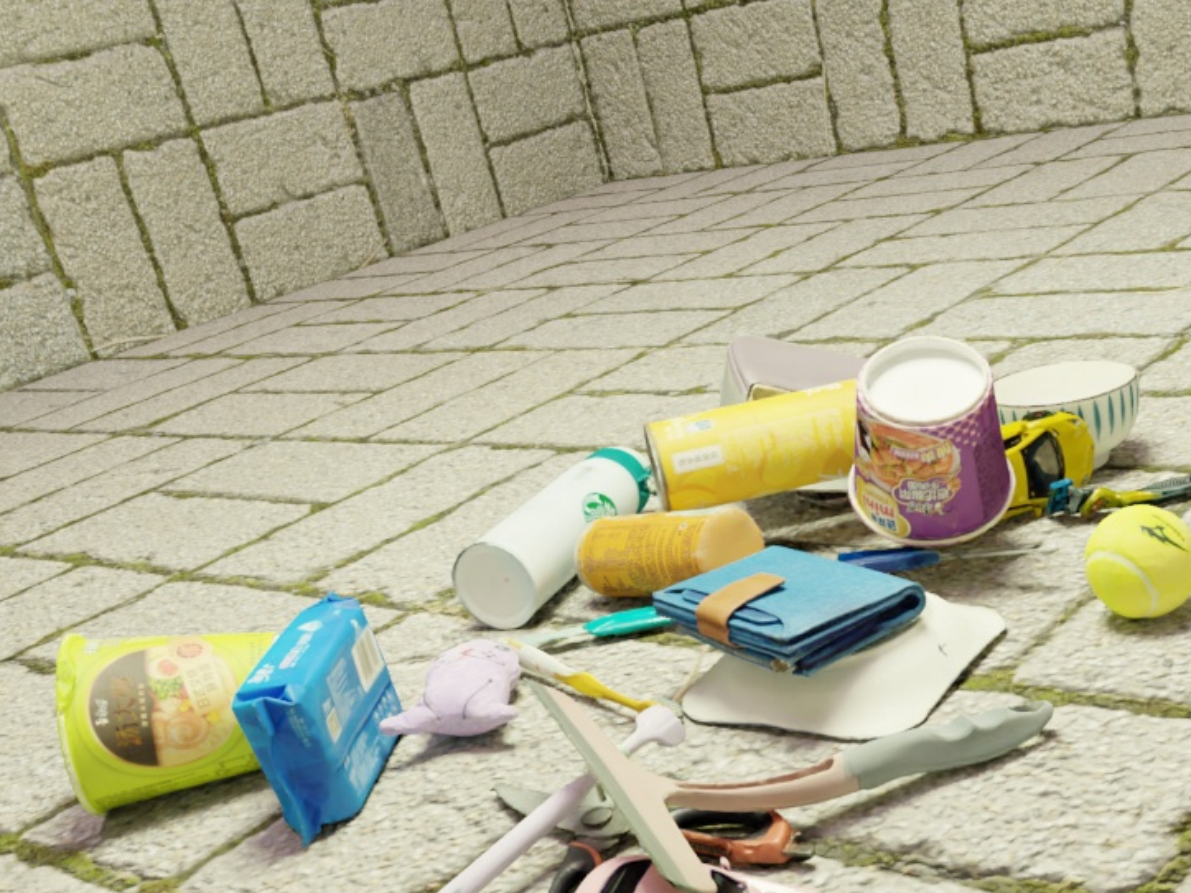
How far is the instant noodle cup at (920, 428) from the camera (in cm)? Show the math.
Endpoints: (931, 335), (931, 546)
Actual size ≈ 13.5 cm
Size in the image = 546 - 335 = 211 px
Focal length ≈ 1510 px
Depth = focal length · actual size / size in the image = 1510 · 13.5 / 211 = 96.6 cm
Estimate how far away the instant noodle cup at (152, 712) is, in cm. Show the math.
Endpoints: (61, 644), (272, 644)
Actual size ≈ 12.9 cm
Size in the image = 272 - 61 = 211 px
Depth = focal length · actual size / size in the image = 1510 · 12.9 / 211 = 92.3 cm
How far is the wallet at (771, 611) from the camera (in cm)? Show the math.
Endpoints: (652, 595), (924, 605)
Actual size ≈ 15.8 cm
Size in the image = √((924 - 652)² + (605 - 595)²) = 272 px
Depth = focal length · actual size / size in the image = 1510 · 15.8 / 272 = 87.7 cm
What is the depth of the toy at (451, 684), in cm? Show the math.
Endpoints: (386, 718), (514, 717)
Actual size ≈ 7.9 cm
Size in the image = √((514 - 386)² + (718 - 717)²) = 128 px
Depth = focal length · actual size / size in the image = 1510 · 7.9 / 128 = 93.2 cm
